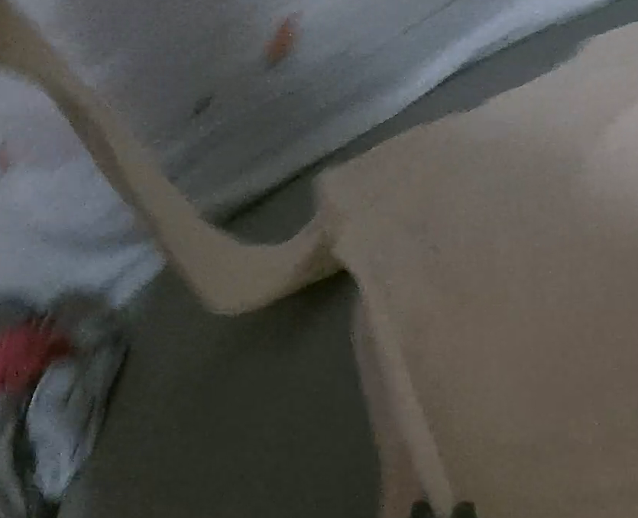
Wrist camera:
the spot at pixel [375, 472] camera distance: 0.25 m
the grey tabletop at [252, 426] camera distance: 0.36 m
the spot at pixel [365, 392] camera distance: 0.30 m
the spot at pixel [184, 455] camera distance: 0.40 m
the spot at pixel [614, 269] camera distance: 0.24 m
the spot at pixel [53, 180] camera distance: 0.78 m
depth reading for the spot at pixel [49, 461]: 0.58 m
